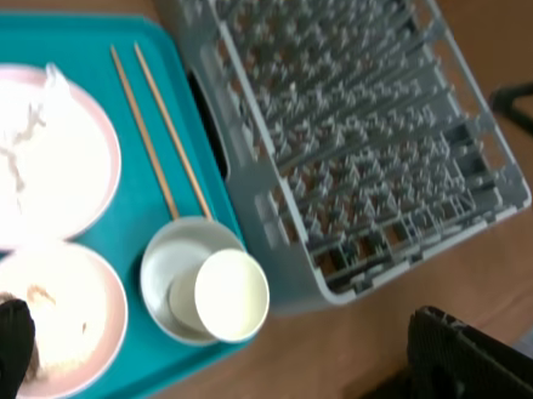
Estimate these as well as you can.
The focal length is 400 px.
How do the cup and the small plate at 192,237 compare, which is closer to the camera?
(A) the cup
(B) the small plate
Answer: A
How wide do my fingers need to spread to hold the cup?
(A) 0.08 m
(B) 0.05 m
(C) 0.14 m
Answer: A
